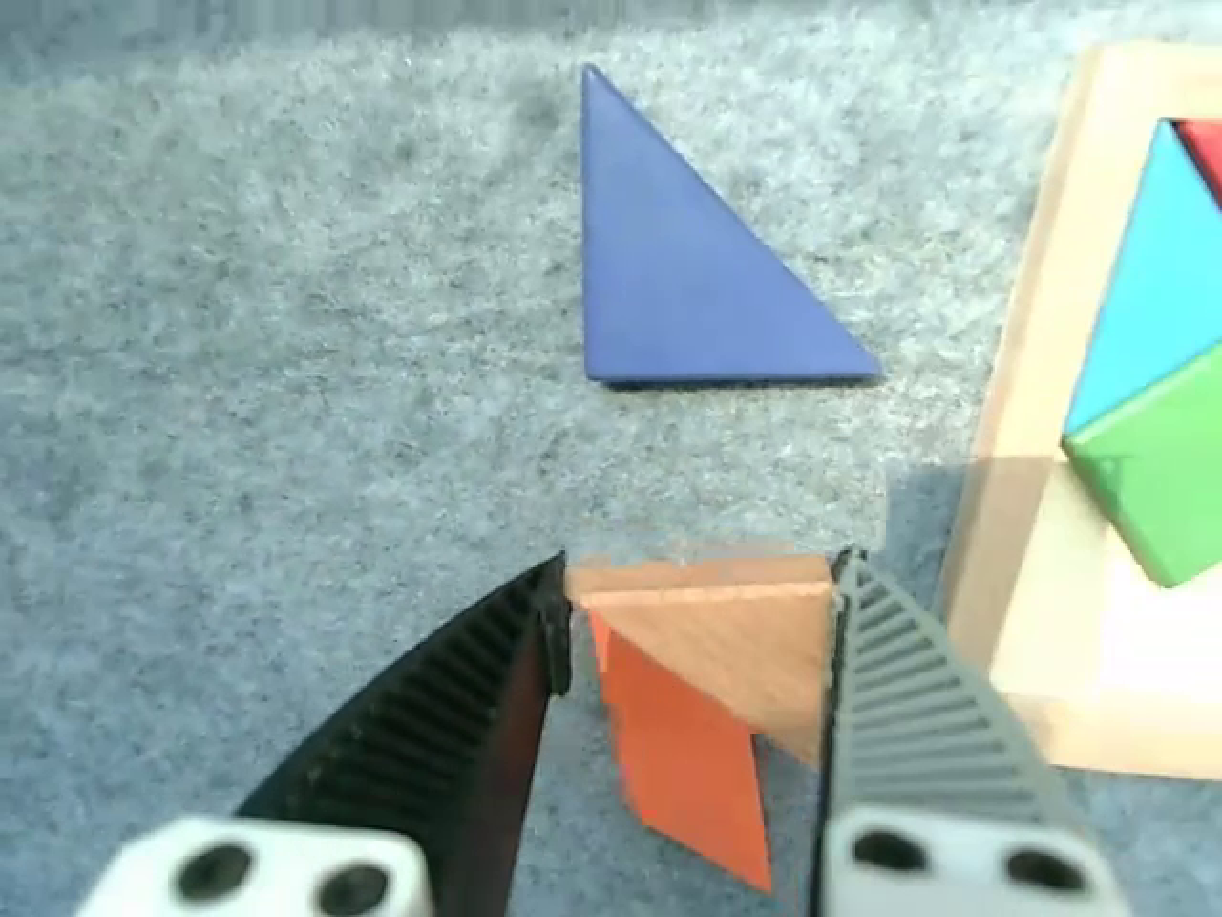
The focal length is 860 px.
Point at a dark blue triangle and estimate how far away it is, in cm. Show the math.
Pixel: (688, 270)
Edge pixels: (584, 364), (736, 217)
Size in pixels = √((736 - 584)² + (364 - 217)²) = 211 px
Real size ≈ 3.2 cm
Depth = focal length · real size / size in pixels = 860 · 3.2 / 211 = 13.0 cm
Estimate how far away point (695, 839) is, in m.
0.17
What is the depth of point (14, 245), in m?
0.14
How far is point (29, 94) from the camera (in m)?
0.14
